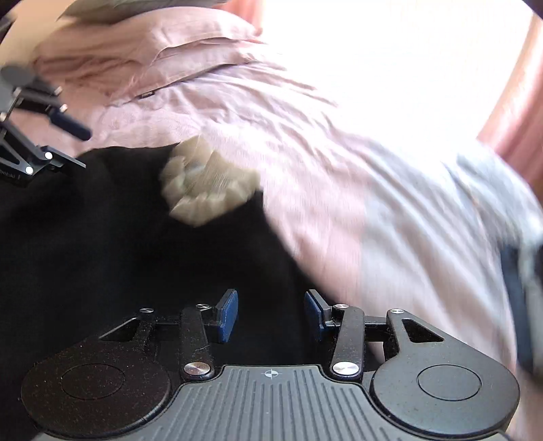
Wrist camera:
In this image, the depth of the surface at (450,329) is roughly 14.7 cm.
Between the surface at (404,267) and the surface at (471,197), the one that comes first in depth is the surface at (404,267).
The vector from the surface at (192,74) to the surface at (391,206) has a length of 45.7 cm.
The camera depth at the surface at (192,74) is 43.0 cm.
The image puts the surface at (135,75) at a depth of 34.7 cm.
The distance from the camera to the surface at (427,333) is 7.2 cm.
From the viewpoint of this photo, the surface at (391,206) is 22.6 cm away.
